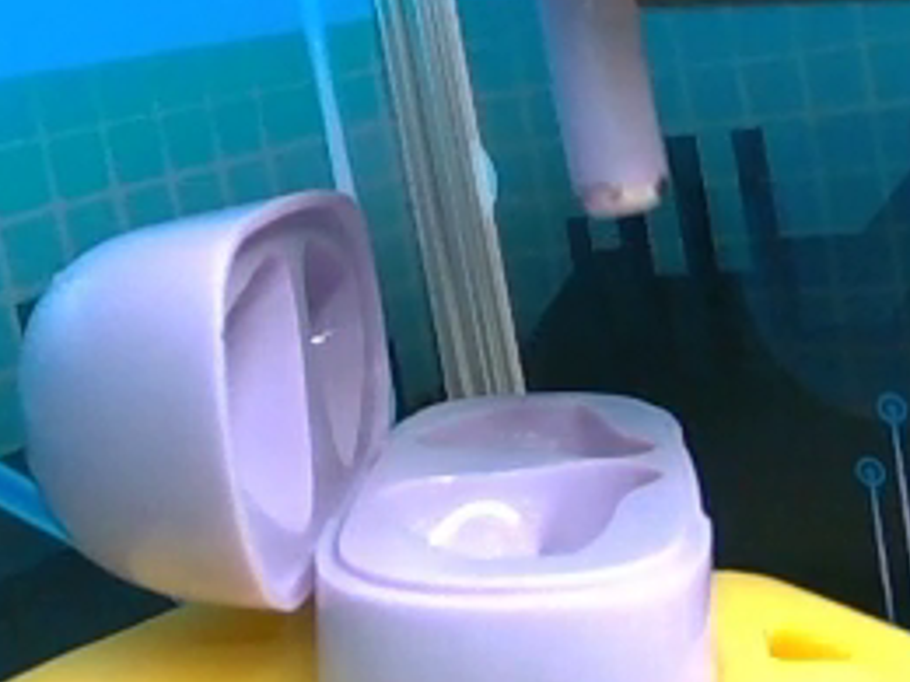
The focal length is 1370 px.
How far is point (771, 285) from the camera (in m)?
0.81
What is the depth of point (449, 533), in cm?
7.0
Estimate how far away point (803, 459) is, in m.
0.82
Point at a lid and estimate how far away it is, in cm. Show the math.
Location: (208, 354)
Opposite edges: (185, 222), (233, 604)
Span in the image = sqrt((233 - 185)^2 + (604 - 222)^2) = 385 px
Real span: about 2.0 cm
Depth = focal length * real span / span in the image = 1370 * 2.0 / 385 = 7.1 cm
